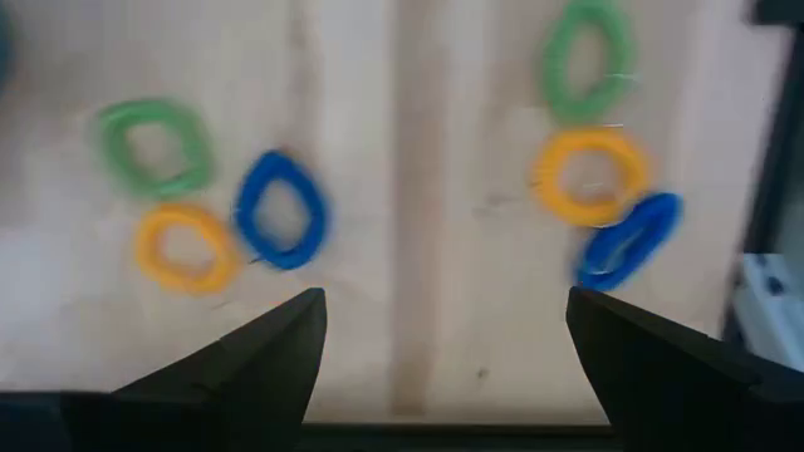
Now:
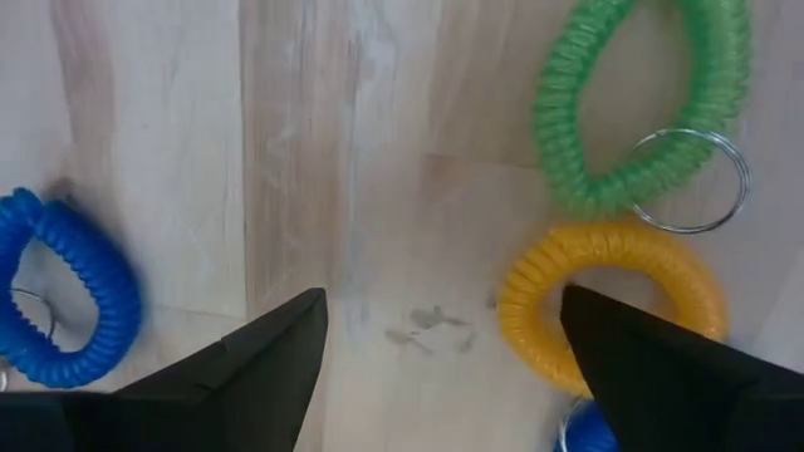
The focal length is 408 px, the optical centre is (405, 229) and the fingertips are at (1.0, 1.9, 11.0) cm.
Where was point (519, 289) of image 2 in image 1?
[542, 176]
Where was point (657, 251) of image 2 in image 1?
[610, 138]
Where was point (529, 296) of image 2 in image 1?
[548, 178]
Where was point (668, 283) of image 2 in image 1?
[618, 154]
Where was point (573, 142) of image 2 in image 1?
[562, 85]
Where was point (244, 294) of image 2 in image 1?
[388, 201]
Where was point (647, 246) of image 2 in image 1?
[605, 139]
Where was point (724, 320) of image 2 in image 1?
[647, 175]
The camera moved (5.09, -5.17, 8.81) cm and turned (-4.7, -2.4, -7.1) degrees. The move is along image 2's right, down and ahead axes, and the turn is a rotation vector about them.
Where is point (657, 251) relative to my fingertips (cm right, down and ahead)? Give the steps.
Match in image 1: (610, 138)
Lens distortion: small
Without the rotation = (610, 138) rotated by (4.7, 2.4, 7.1) degrees = (649, 128)
Shift in y = 128 - 251 = -123 px
Pixels from centre = 128 - 229 = -101 px
Depth = (focal length * move down - pixels from centre * move ahead) / shift = (408 * (-5.17) - (-101) * 8.81) / (-123) = (-2109.36 - (-889.81)) / (-123) = -1219.55 / (-123) = 9.9 cm
Right of the camera = (x - centre x) * depth / focal length = (657 - 405) * 9.9 / 408 = 6.1 cm
Down from the camera = (y - centre y) * depth / focal length = (251 - 229) * 9.9 / 408 = 0.5 cm
From the fingertips = (right, down, depth) - fingertips = (6.1, 0.5, 9.9) - (1.0, 1.9, 11.0) = (5.1, -1.4, -1.1) cm
Between the fingers? no
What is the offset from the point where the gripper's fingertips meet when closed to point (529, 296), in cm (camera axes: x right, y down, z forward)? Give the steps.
Match in image 1: (548, 178)
Lens distortion: small
Without the rotation = (548, 178) rotated by (4.7, 2.4, 7.1) degrees = (577, 162)
Shift in y = 162 - 296 = -134 px
Pixels from centre = 162 - 229 = -67 px
Depth = (focal length * move down - pixels from centre * move ahead) / shift = (408 * (-5.17) - (-67) * 8.81) / (-134) = (-2109.36 - (-590.27)) / (-134) = -1519.09 / (-134) = 11.3 cm
Right of the camera = (x - centre x) * depth / focal length = (529 - 405) * 11.3 / 408 = 3.4 cm
Down from the camera = (y - centre y) * depth / focal length = (296 - 229) * 11.3 / 408 = 1.9 cm
From the fingertips = (right, down, depth) - fingertips = (3.4, 1.9, 11.3) - (1.0, 1.9, 11.0) = (2.4, 0.0, 0.3) cm
Between the fingers? maybe
